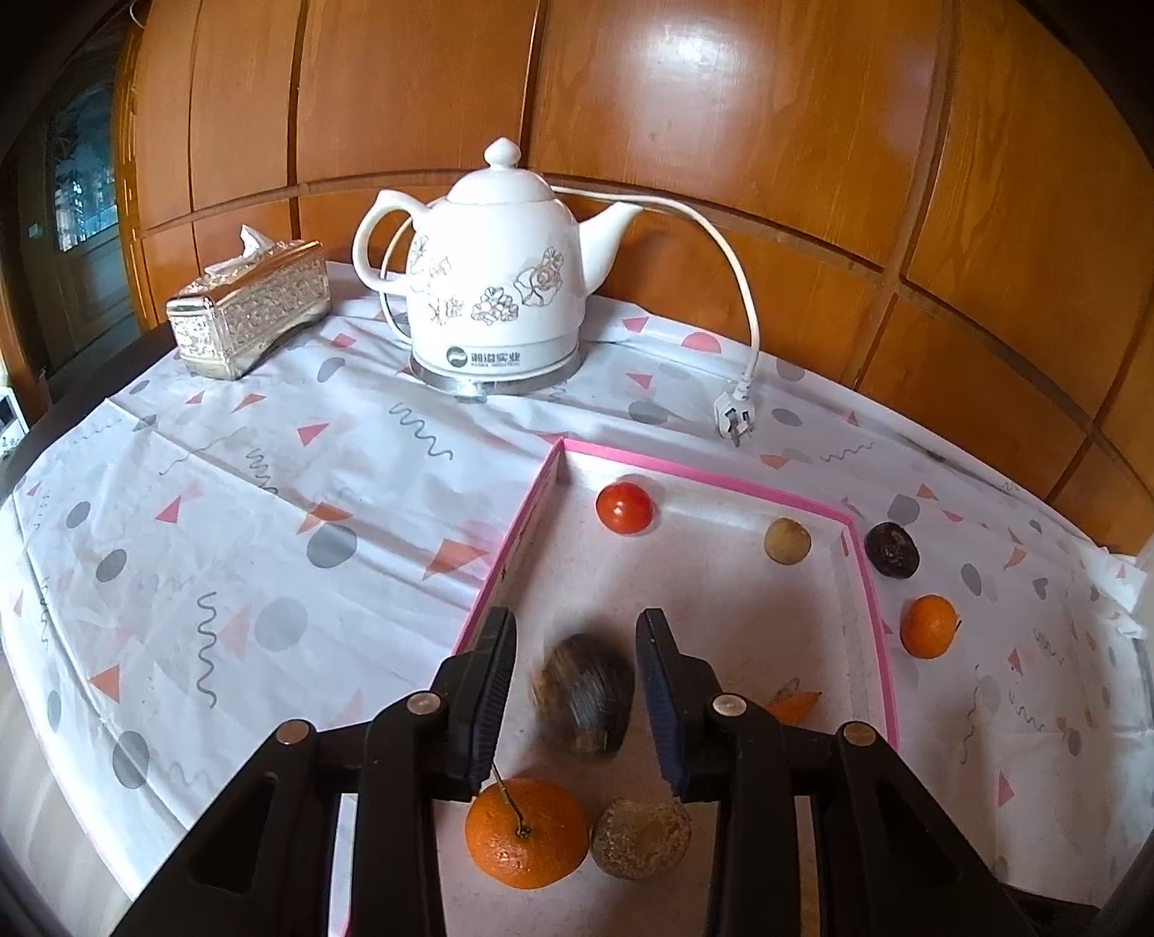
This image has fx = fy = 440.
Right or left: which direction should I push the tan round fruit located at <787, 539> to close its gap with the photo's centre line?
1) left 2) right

1

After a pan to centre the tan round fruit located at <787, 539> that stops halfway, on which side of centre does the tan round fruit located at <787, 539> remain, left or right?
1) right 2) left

1

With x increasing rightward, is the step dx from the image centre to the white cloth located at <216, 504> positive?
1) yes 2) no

2

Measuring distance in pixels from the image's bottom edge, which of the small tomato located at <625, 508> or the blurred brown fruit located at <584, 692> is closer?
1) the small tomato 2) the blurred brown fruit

2

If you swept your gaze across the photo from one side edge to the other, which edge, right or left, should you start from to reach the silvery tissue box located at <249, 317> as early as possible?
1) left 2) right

1

